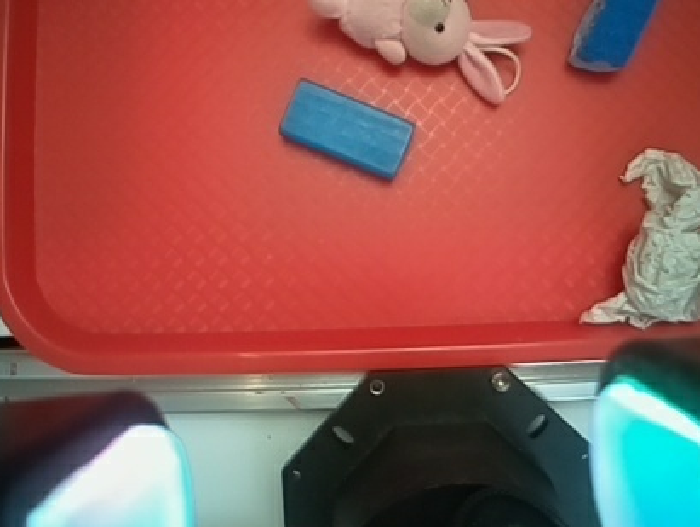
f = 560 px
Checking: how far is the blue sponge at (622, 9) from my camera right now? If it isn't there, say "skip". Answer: 26.9 centimeters
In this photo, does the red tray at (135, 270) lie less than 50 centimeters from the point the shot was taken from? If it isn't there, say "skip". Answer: yes
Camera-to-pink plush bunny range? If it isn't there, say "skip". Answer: 26.3 centimeters
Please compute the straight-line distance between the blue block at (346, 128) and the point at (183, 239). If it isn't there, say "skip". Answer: 10.3 centimeters
